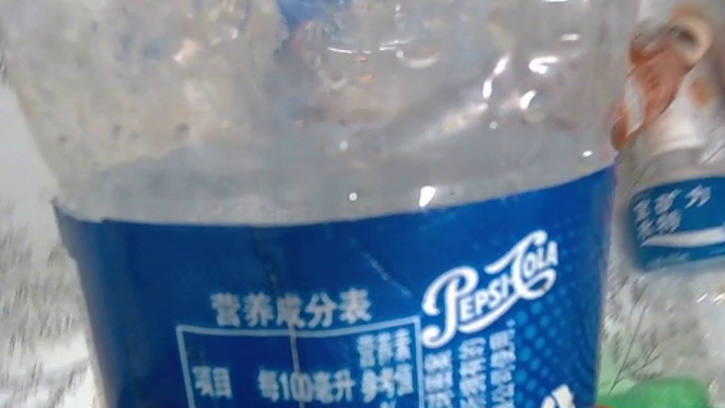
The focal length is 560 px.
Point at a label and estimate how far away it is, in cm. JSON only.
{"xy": [695, 219], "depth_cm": 30.1}
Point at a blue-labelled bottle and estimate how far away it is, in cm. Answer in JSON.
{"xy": [295, 244], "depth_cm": 3.2}
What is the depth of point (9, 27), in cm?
25.9
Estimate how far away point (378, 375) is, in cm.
3.4
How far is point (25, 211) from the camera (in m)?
0.243
